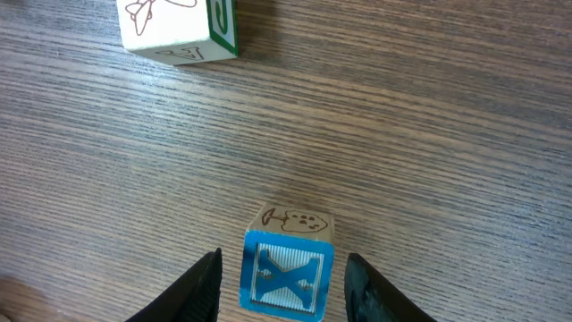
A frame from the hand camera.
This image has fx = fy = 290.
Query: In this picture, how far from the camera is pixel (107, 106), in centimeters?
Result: 13 centimeters
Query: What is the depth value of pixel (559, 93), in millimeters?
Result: 106 millimeters
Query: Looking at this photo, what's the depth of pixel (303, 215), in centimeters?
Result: 11 centimeters
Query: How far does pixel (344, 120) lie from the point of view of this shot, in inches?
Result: 5 inches
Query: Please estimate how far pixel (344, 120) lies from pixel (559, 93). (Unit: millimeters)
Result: 78 millimeters
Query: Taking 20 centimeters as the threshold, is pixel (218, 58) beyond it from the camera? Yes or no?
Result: No
